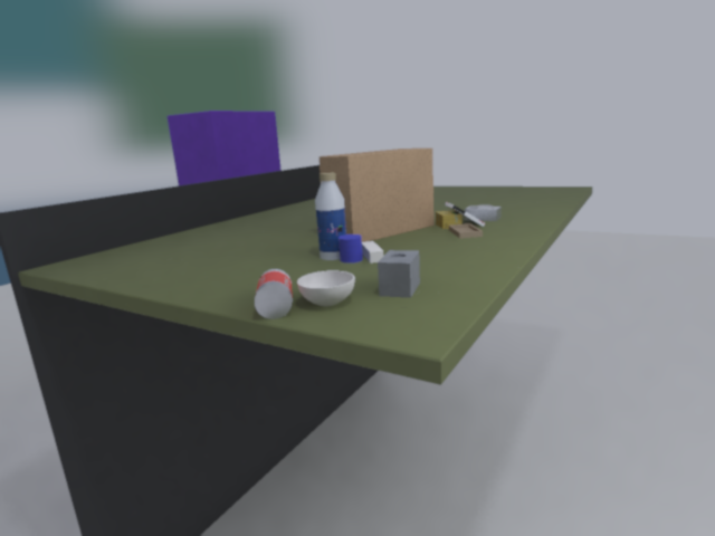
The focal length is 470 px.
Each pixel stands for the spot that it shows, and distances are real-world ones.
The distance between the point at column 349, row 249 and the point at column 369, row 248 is 0.04 m.
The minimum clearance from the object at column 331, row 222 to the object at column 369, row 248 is 0.03 m.
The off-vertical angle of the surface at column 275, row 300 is 0°.
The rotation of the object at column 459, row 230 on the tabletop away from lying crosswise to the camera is 85°.
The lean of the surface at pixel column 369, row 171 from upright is 0°.
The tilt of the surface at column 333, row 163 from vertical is 0°.
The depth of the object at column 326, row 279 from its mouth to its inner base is 0.03 m.
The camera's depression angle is 16°.
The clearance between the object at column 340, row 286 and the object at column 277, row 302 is 0.01 m.
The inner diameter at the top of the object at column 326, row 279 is 0.08 m.
